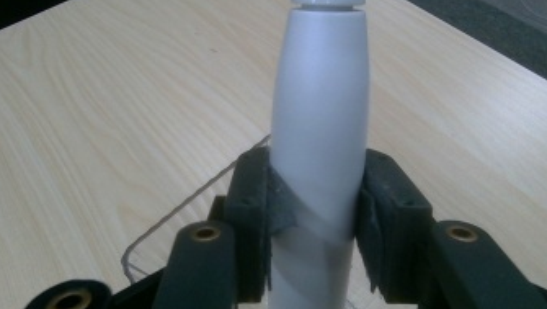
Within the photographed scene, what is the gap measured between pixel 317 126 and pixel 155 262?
20.6 cm

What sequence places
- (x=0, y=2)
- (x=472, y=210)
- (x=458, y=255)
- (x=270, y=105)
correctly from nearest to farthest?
1. (x=458, y=255)
2. (x=472, y=210)
3. (x=270, y=105)
4. (x=0, y=2)

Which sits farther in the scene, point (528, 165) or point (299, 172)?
point (528, 165)

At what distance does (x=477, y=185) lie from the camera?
0.267 metres

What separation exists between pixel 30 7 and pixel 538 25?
63.52 inches

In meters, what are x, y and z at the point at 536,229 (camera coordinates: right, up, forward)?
(0.186, -0.053, 0.247)

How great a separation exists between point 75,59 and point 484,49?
40.7cm

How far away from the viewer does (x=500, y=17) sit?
1.360 meters

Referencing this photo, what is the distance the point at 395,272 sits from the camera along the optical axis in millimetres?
75

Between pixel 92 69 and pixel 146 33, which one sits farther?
pixel 146 33

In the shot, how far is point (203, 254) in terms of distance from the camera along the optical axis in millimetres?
63

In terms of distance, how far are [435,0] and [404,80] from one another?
1352 millimetres

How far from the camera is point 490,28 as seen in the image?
1.329 meters

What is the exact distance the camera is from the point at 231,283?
0.186ft

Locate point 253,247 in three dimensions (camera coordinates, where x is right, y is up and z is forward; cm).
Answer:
(-0.4, -1.9, 7.3)

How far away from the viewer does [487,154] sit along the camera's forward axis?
0.280m

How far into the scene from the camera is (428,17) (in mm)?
371

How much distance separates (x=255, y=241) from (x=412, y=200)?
3.4 cm

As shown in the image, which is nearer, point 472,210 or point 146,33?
point 472,210

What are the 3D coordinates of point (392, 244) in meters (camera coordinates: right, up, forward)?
(0.025, -0.019, 0.074)

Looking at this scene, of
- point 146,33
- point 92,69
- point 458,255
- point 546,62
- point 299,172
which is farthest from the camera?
point 546,62

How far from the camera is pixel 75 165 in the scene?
0.954 feet

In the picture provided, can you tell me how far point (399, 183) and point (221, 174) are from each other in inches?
8.36
